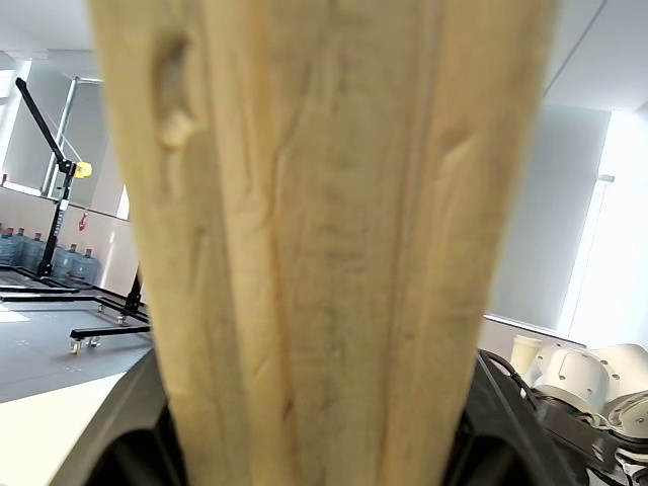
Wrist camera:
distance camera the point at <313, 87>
4.0 cm.

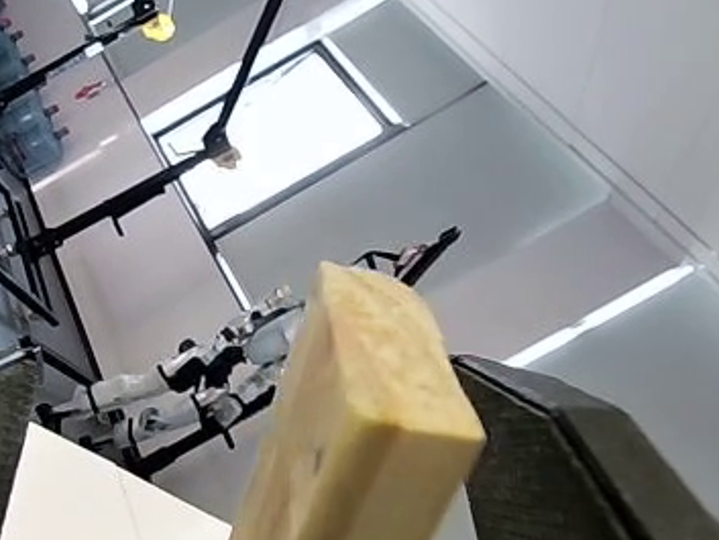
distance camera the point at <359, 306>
8.3 cm.

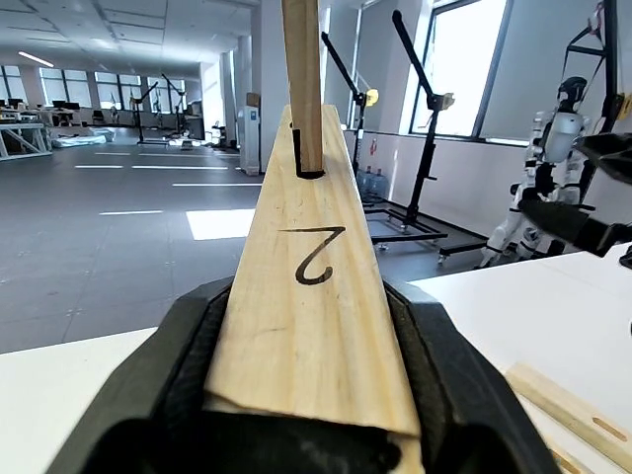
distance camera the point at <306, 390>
6.3 cm.

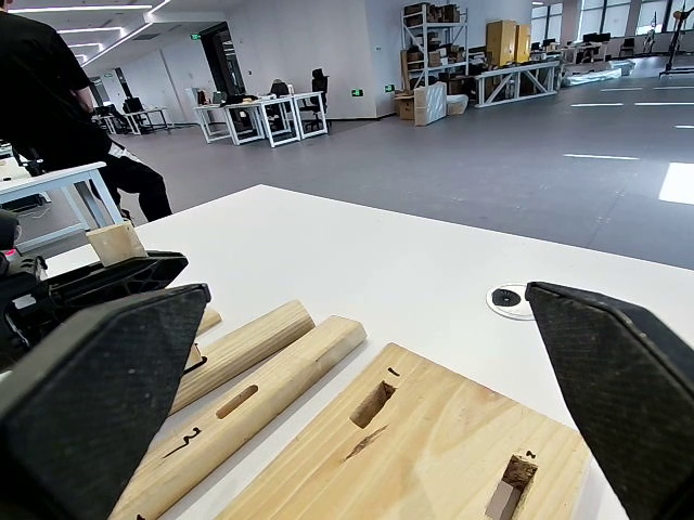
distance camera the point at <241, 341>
30.4 cm.

